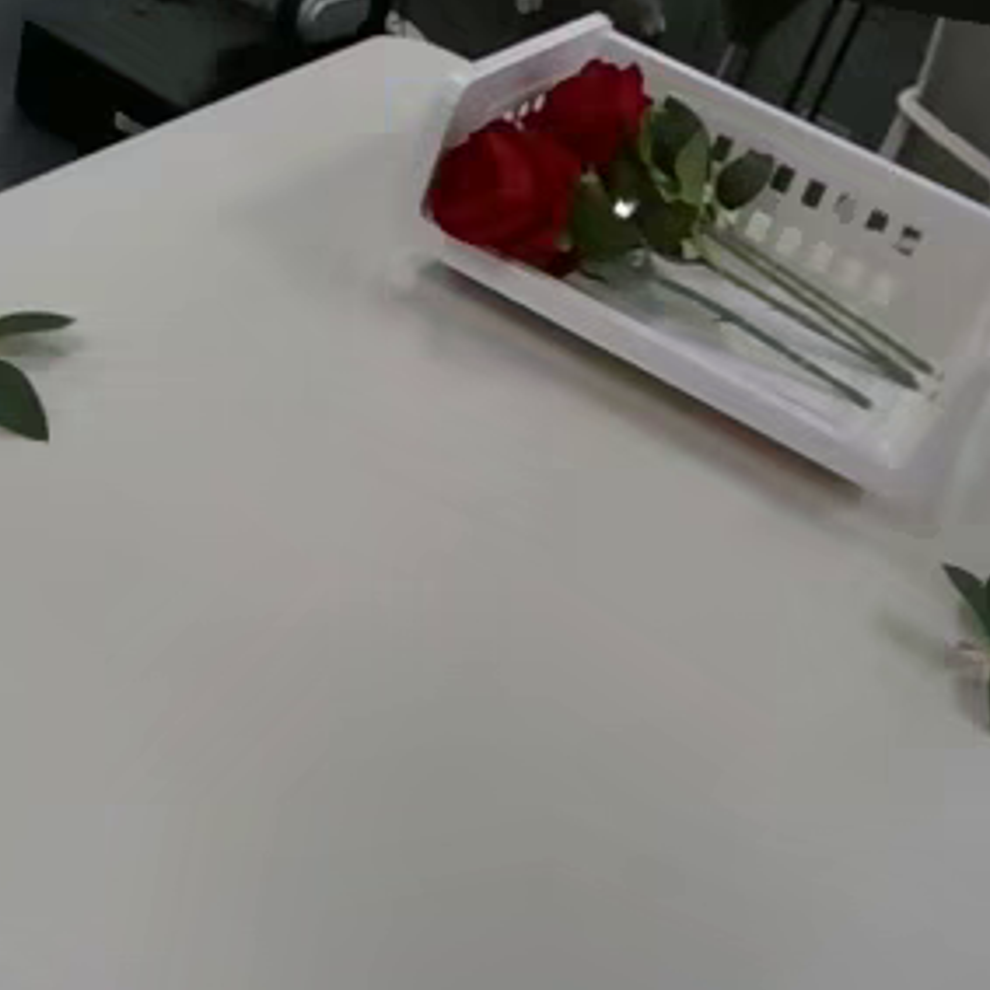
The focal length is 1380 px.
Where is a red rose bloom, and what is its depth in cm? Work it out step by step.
Position in the image: (599, 113)
Endpoints: (563, 81), (634, 138)
Size in pixels = √((634 - 563)² + (138 - 81)²) = 91 px
Physical size ≈ 6.0 cm
Distance = focal length · physical size / size in pixels = 1380 · 6.0 / 91 = 91.0 cm
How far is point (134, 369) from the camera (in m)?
0.696
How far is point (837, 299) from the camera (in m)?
1.006
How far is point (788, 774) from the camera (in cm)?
59.6
